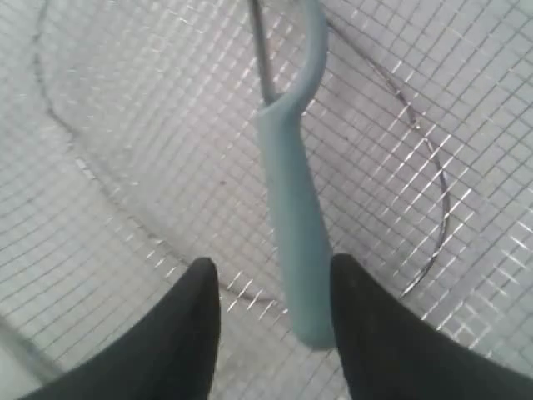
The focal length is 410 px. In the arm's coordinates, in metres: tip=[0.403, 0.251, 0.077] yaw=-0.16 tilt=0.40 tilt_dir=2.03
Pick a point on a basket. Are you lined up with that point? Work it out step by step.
Basket: at (126, 126)
Where the gripper would land: (287, 275)
Gap right in the image ≈ -0.085 m
Gap up in the image ≈ 0.057 m
Image right, in the arm's axes = (cos(yaw), sin(yaw)) = (cos(-0.16), sin(-0.16)) = (0.987, -0.159)
Image up, in the arm's axes = (-sin(yaw), cos(yaw)) = (0.159, 0.987)
Move = gap right · image right + gap up · image up = -0.085 · (0.987, -0.159) + 0.057 · (0.159, 0.987) = (-0.075, 0.070) m
Goal = tip + move = (0.403, 0.251) + (-0.075, 0.070) = (0.328, 0.321) m
Distance to move = √((-0.075)² + 0.070²) = 0.103 m
Lined up (within 0.02 m)? 0.103 ≥ 0.02, so no
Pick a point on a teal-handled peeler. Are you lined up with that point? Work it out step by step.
Teal-handled peeler: at (292, 200)
Where the gripper would land: (287, 275)
Gap right in the image ≈ 0.002 m
Gap up in the image ≈ 0.027 m
Image right, in the arm's axes = (cos(yaw), sin(yaw)) = (cos(-0.16), sin(-0.16)) = (0.987, -0.159)
Image up, in the arm's axes = (-sin(yaw), cos(yaw)) = (0.159, 0.987)
Move = gap right · image right + gap up · image up = 0.002 · (0.987, -0.159) + 0.027 · (0.159, 0.987) = (0.006, 0.026) m
Goal = tip + move = (0.403, 0.251) + (0.006, 0.026) = (0.409, 0.277) m
Distance to move = √(0.006² + 0.026²) = 0.027 m
Lined up (within 0.02 m)? 0.027 ≥ 0.02, so no
